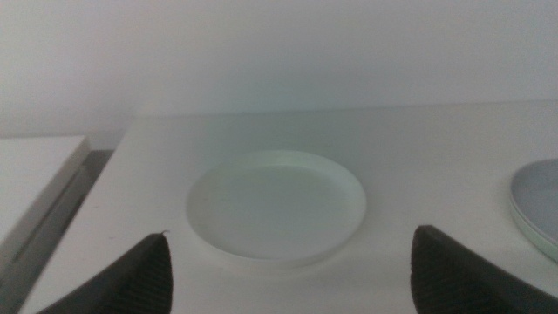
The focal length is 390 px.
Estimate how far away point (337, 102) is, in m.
0.639
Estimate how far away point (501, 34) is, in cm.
59.4
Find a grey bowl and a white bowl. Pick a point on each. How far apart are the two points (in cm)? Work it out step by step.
Grey bowl: at (539, 198), depth ≈ 42.4 cm
White bowl: at (277, 207), depth ≈ 42.8 cm
Difference across the image ≈ 28.0 cm
Depth difference = 42.8 − 42.4 = 0.4 cm
Total distance = √(difference across the image² + depth difference²) = √(28.0² + 0.4²) = 28.0 cm
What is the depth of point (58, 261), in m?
0.369
